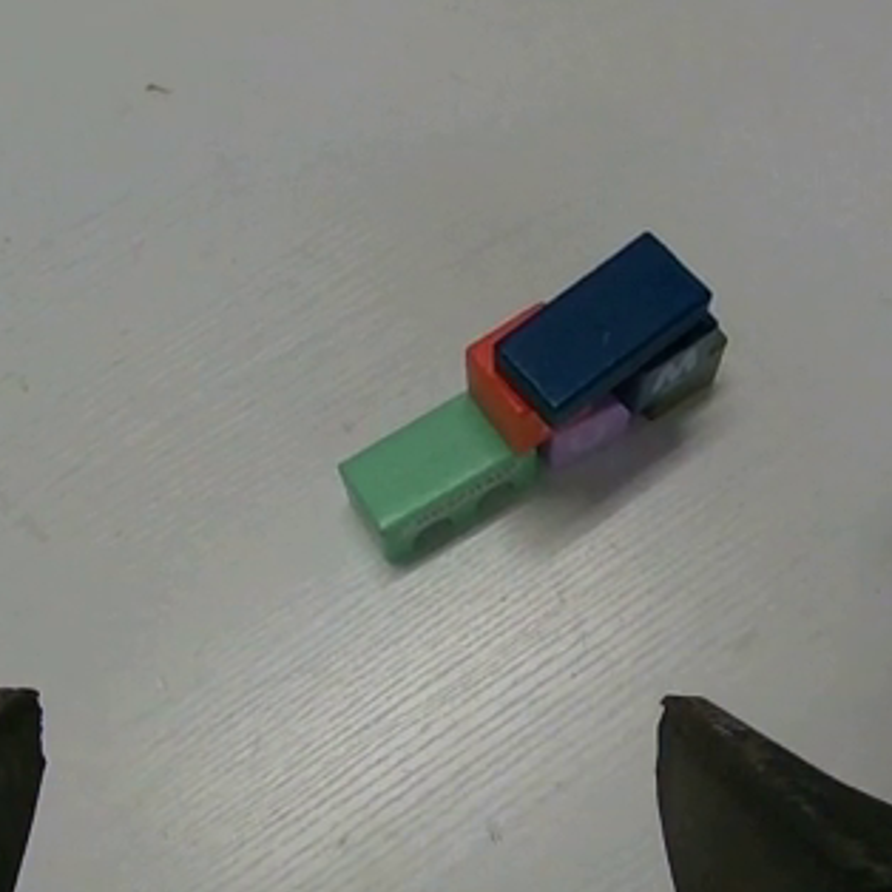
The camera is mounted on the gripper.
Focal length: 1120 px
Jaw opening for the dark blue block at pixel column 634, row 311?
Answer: about 3.1 centimeters
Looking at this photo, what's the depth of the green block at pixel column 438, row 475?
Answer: about 36.5 centimeters
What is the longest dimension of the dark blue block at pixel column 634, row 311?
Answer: about 6.2 centimeters
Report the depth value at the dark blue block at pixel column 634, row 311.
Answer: about 32.4 centimeters
